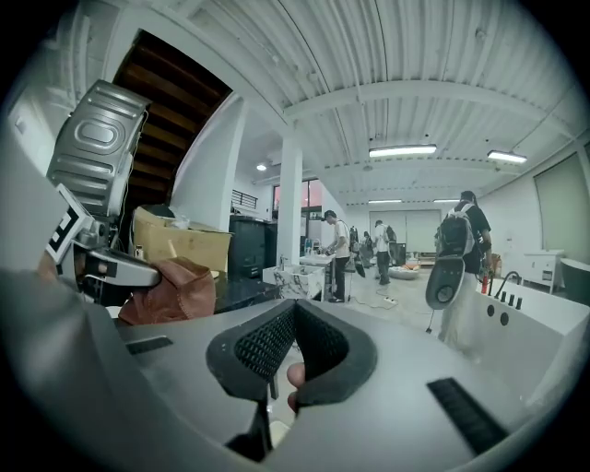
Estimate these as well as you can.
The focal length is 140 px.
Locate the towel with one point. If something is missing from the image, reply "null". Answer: column 175, row 289
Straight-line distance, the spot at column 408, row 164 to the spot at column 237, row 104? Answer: approx 11.4 ft
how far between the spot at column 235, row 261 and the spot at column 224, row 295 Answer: Roughly 3.1 ft.
